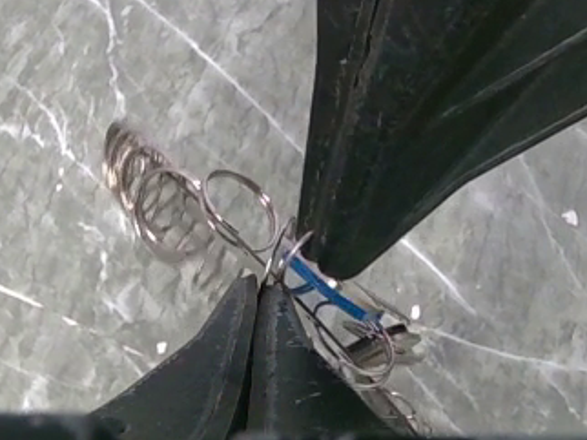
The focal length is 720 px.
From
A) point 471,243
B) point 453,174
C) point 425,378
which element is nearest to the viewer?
point 453,174

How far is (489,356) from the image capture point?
387mm

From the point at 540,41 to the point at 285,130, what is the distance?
33.5cm

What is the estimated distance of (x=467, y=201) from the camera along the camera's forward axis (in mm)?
419

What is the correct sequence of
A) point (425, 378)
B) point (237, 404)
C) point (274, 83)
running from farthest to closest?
point (274, 83) → point (425, 378) → point (237, 404)

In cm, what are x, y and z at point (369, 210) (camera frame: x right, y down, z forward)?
(1.3, -0.2, 12.3)

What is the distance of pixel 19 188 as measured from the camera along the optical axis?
1.444 ft

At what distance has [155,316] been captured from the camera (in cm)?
40.6

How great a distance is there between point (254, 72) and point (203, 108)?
4.1cm

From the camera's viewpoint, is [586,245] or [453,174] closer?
[453,174]

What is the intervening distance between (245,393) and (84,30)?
0.436 m

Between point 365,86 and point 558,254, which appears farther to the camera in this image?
point 558,254

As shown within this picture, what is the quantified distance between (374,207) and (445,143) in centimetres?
1.6

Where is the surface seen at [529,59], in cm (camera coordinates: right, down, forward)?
(3.7, -2.5, 11.2)

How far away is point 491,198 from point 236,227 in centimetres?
15.1

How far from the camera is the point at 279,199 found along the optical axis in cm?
42.6

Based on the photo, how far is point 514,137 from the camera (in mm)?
132

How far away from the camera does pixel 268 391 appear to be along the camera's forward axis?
8.9 cm

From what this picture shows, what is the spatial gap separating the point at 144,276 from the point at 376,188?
0.315m

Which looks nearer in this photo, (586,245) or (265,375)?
(265,375)

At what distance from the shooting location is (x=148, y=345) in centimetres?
40.0

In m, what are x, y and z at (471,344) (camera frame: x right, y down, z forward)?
(0.097, 0.067, 0.389)

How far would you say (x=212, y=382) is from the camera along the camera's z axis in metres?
0.091
